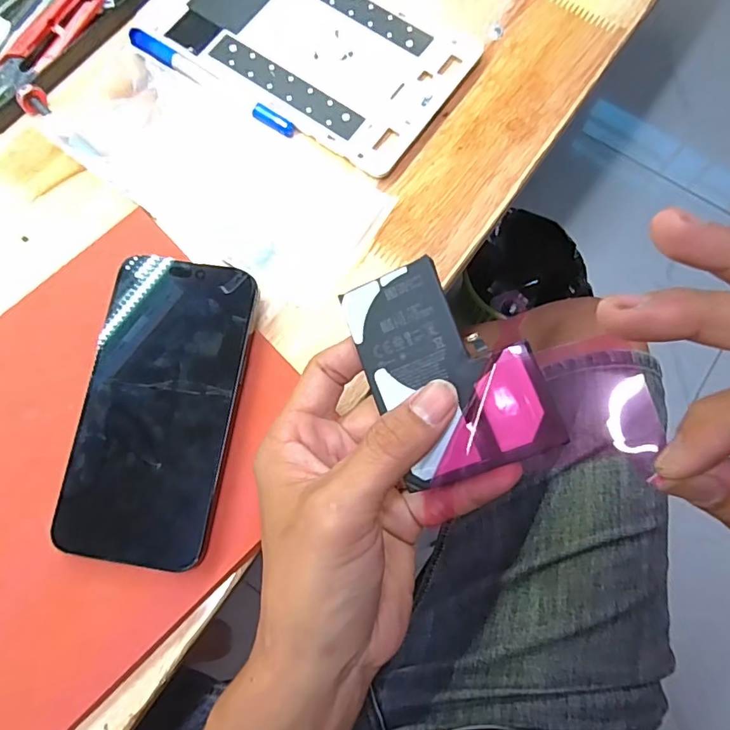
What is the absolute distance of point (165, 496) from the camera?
253 mm

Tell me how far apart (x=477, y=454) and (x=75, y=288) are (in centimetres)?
23.5

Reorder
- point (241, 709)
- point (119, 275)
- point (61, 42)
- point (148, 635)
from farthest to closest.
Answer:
point (61, 42) → point (119, 275) → point (148, 635) → point (241, 709)

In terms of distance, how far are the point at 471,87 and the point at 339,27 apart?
9.8cm

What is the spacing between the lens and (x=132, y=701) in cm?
24.9

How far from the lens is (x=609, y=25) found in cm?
34.5

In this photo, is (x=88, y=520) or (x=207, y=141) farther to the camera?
(x=207, y=141)

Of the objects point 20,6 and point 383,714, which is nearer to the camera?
point 20,6

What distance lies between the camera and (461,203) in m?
0.32

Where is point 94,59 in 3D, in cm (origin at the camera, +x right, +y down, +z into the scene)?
(-17.4, -19.6, 32.4)

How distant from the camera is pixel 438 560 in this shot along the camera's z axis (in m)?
0.46

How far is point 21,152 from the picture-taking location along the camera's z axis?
0.32 m

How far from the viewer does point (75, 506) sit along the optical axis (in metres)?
0.26

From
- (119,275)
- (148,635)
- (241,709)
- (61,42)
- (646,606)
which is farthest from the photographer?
(646,606)

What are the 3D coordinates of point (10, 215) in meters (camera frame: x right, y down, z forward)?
(-0.218, -0.092, 0.311)

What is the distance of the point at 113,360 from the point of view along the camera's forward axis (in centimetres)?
27.0

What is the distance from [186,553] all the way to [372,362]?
0.452 ft

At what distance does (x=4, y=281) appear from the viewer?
30.0 cm

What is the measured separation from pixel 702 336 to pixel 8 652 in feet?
1.07

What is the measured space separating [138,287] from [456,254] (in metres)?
0.18

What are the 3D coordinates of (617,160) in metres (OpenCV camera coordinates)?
(0.547, -0.443, 1.096)

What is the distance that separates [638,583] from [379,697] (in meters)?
0.23
